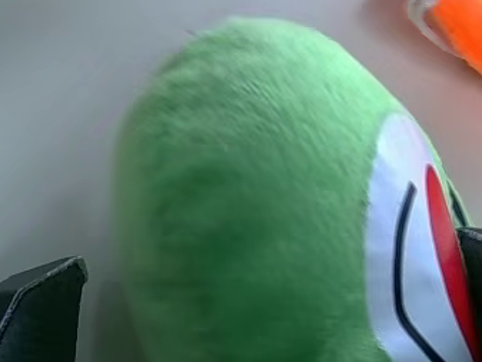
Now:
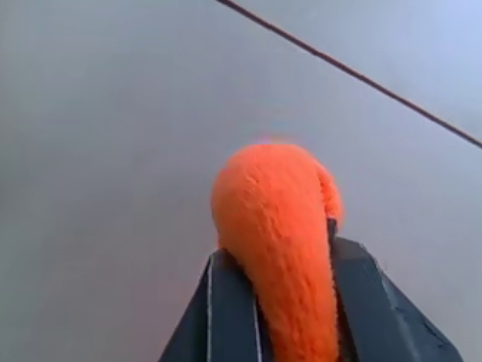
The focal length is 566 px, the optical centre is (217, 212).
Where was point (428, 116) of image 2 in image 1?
out of view
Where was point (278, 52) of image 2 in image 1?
out of view
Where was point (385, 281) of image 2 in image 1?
on the gripper
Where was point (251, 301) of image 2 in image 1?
on the gripper
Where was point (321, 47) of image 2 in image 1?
out of view
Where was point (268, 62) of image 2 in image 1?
out of view
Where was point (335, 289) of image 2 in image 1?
on the gripper
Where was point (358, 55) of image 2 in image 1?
out of view
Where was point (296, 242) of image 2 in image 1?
moved
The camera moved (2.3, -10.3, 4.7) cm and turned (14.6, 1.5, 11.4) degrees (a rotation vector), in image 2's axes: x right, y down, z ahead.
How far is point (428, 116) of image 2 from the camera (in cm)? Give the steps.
In image 1: out of view, so can't triangulate
Estimated depth ≈ 17.8 cm
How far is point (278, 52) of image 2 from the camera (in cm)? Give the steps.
In image 1: out of view, so can't triangulate
Estimated depth ≈ 16.8 cm
